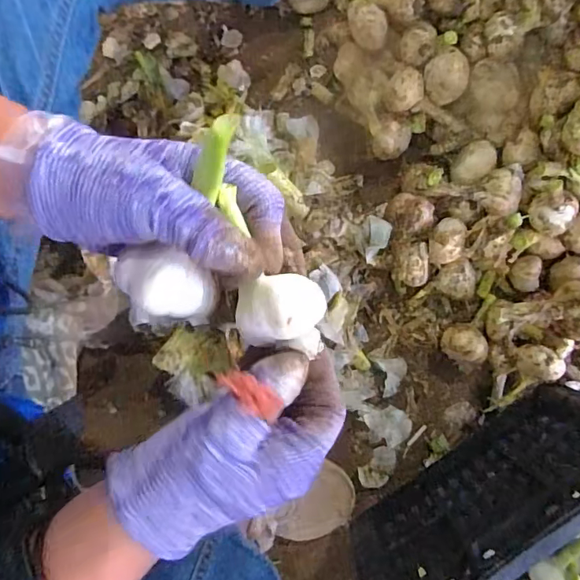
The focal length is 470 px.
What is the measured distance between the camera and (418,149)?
2.130ft

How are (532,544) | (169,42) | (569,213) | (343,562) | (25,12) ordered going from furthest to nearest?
(169,42) → (343,562) → (569,213) → (25,12) → (532,544)

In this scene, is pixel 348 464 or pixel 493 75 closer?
pixel 493 75

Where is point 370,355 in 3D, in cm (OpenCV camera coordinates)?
(10.7, 8.6, 61.3)

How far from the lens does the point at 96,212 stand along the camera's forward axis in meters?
0.227

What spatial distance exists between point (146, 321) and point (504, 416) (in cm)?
44.6

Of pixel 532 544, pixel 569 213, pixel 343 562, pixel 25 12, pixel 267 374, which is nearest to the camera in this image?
pixel 267 374

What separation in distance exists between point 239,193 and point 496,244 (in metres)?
0.405

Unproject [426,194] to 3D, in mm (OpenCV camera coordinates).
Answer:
(171, -119, 576)

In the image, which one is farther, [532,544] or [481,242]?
[481,242]

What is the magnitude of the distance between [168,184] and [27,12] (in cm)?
26.2

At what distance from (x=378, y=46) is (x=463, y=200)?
232mm

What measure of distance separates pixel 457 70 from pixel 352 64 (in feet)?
0.475

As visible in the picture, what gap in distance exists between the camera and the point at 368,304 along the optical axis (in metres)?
0.625

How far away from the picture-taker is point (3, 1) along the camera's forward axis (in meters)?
0.361

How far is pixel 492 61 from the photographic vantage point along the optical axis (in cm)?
52.9

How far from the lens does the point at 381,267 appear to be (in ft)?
2.014

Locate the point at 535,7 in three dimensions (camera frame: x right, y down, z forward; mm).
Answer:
(260, -299, 480)

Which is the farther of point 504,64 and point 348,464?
point 348,464

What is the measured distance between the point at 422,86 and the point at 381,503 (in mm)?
501

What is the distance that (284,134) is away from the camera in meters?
0.662

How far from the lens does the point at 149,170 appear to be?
22.2 cm

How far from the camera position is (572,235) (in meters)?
0.530
